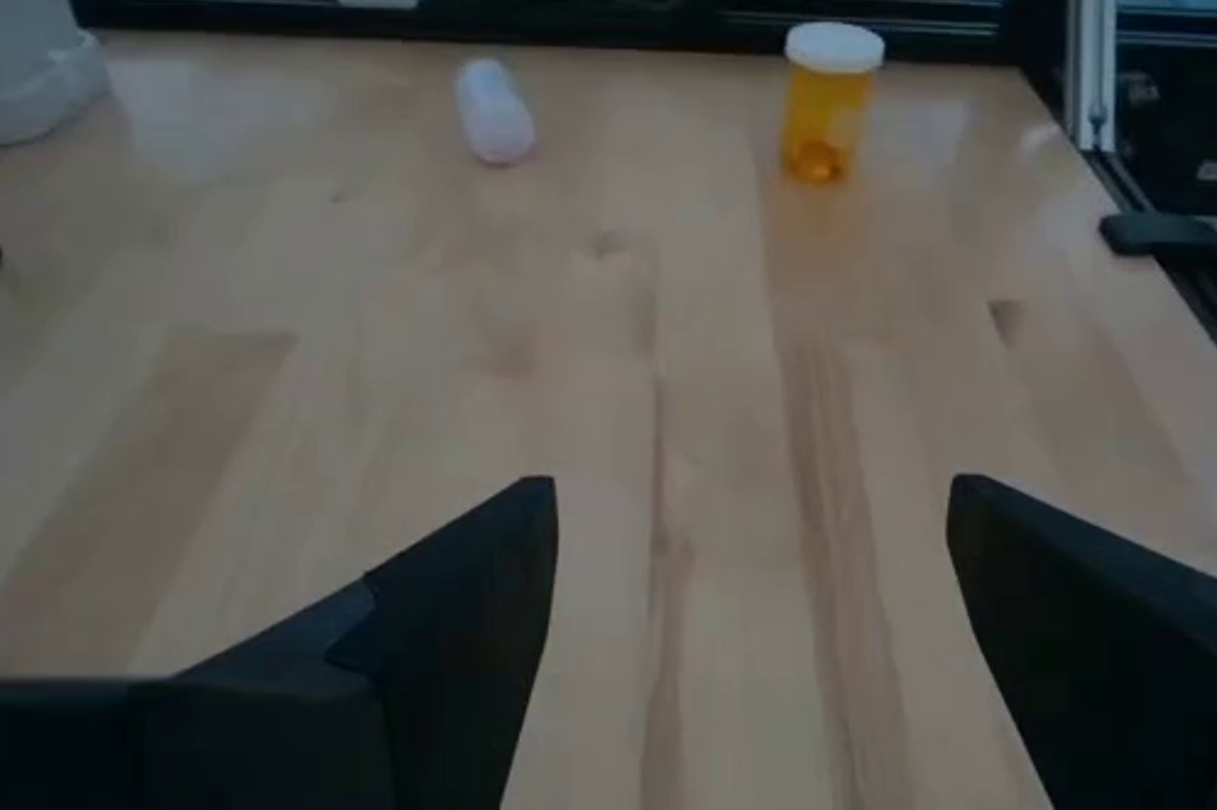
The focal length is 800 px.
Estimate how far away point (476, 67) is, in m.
0.425
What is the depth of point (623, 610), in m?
0.233
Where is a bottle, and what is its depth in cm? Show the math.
Position in the image: (493, 113)
Endpoints: (463, 126), (520, 98)
Size in the image = √((520 - 463)² + (126 - 98)²) = 64 px
True size ≈ 3.3 cm
Depth = focal length × true size / size in the image = 800 × 3.3 / 64 = 41.2 cm
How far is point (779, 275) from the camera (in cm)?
35.6
